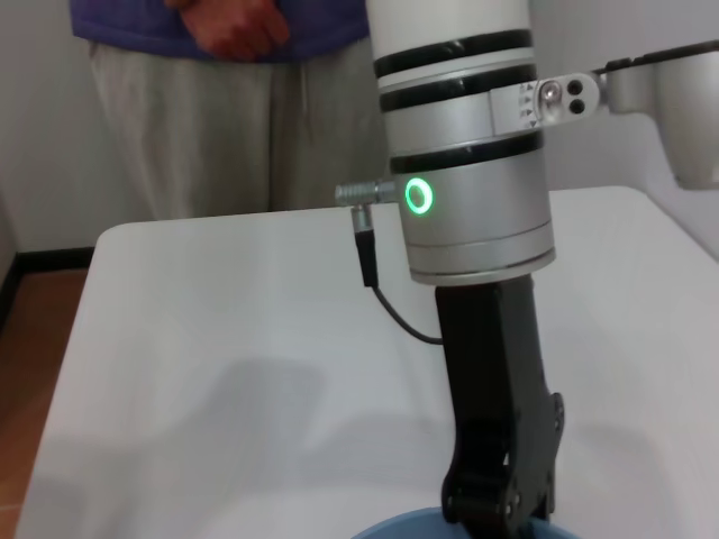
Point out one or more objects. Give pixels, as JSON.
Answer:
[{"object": "person", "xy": [226, 112]}]

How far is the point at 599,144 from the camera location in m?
0.81

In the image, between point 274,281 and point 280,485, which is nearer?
point 280,485

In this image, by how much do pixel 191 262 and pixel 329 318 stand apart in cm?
15.3

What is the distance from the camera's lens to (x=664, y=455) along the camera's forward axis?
1.456 feet

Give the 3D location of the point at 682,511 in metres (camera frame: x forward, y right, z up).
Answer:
(0.410, 0.188, -0.144)

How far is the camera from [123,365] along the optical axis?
514 millimetres

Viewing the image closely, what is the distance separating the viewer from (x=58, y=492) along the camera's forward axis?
425mm

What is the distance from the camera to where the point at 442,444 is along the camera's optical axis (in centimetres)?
44.9

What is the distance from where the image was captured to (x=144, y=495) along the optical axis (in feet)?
1.38

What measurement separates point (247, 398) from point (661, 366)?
0.30 metres

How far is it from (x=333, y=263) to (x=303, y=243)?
0.04 meters

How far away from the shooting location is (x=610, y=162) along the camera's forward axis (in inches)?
31.04

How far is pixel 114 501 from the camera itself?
0.42m

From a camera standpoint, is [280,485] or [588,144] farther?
[588,144]

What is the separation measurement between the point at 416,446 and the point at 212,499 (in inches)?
5.19

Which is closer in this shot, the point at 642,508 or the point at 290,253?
the point at 642,508

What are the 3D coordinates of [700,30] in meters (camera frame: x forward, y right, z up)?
(0.618, 0.300, 0.217)
